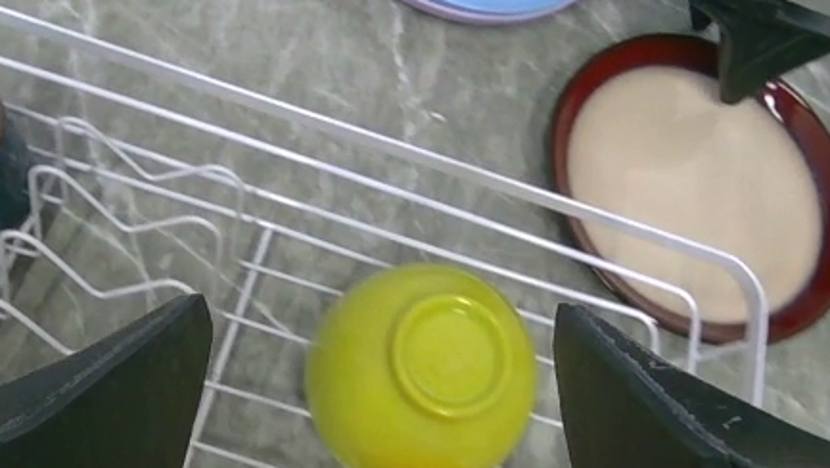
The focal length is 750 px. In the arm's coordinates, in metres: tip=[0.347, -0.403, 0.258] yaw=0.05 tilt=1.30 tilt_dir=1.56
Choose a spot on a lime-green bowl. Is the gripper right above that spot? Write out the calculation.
Lime-green bowl: pixel (422, 357)
Where the gripper would land: (307, 458)
Error right in the picture ~ 0.041 m
Error up in the picture ~ 0.034 m
Picture right, in the arm's axes = (cos(yaw), sin(yaw)) = (cos(0.05), sin(0.05)) = (0.999, 0.050)
Picture up, in the arm's axes = (-sin(yaw), cos(yaw)) = (-0.050, 0.999)
Move = error right * picture right + error up * picture up = 0.041 * (0.999, 0.050) + 0.034 * (-0.050, 0.999) = (0.039, 0.036) m
Goal = tip + move = (0.347, -0.403) + (0.039, 0.036) = (0.386, -0.367) m
Distance to move = sqrt(0.039**2 + 0.036**2) = 0.053 m
Lined up (within 0.02 m)? 0.053 >= 0.02, so no
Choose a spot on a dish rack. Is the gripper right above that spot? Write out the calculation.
Dish rack: pixel (261, 204)
Where the gripper would land: (307, 458)
Error right in the picture ~ -0.034 m
Error up in the picture ~ 0.131 m
Picture right, in the arm's axes = (cos(yaw), sin(yaw)) = (cos(0.05), sin(0.05)) = (0.999, 0.050)
Picture up, in the arm's axes = (-sin(yaw), cos(yaw)) = (-0.050, 0.999)
Move = error right * picture right + error up * picture up = -0.034 * (0.999, 0.050) + 0.131 * (-0.050, 0.999) = (-0.041, 0.129) m
Goal = tip + move = (0.347, -0.403) + (-0.041, 0.129) = (0.306, -0.274) m
Distance to move = sqrt((-0.041)**2 + 0.129**2) = 0.135 m
Lined up (within 0.02 m)? 0.135 >= 0.02, so no
